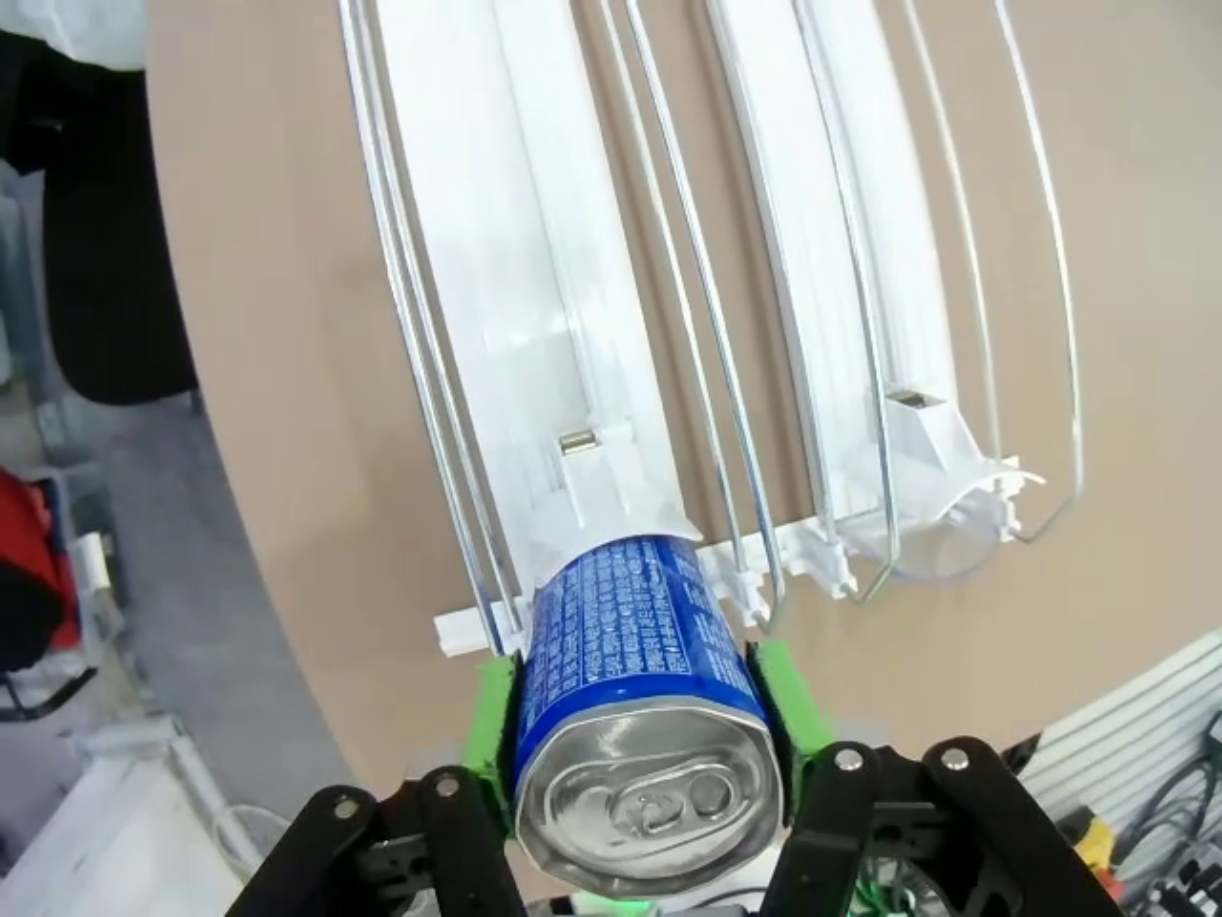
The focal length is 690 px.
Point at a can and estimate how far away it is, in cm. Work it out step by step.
Position in the image: (646, 774)
Endpoints: (516, 751), (753, 688)
Size in the image = √((753 − 516)² + (751 − 688)²) = 245 px
True size ≈ 4.2 cm
Distance = focal length × true size ÷ size in the image = 690 × 4.2 ÷ 245 = 11.8 cm
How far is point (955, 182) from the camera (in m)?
0.24
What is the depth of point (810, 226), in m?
0.23
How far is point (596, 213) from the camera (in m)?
0.22
